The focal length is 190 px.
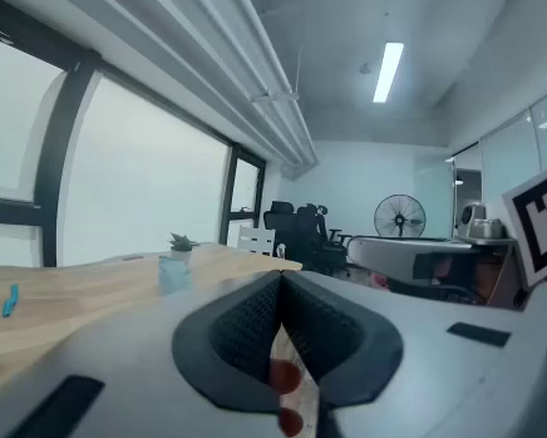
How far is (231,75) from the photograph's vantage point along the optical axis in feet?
3.637

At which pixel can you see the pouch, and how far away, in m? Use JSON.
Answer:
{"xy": [175, 271], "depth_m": 0.609}

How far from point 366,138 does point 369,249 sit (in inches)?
154.04

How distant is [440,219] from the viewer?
2.875m

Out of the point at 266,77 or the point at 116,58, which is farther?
the point at 266,77

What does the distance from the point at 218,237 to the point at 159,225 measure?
32.93 inches

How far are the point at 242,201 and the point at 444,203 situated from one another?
3629mm

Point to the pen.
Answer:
(9, 298)

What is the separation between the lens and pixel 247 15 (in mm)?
591

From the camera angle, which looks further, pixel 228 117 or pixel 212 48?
pixel 228 117

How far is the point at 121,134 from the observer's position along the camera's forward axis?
37.04 inches

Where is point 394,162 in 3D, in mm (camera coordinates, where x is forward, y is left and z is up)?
(3122, -2319, 998)

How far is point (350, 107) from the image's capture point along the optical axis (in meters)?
3.178

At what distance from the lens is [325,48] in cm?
176.0

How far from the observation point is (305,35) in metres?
1.598

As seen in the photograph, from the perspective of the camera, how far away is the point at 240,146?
215.9cm

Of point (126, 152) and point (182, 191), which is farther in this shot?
point (182, 191)

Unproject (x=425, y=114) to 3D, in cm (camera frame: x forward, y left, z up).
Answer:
(281.2, -312.3, 196.3)

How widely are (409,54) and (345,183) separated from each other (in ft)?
7.863
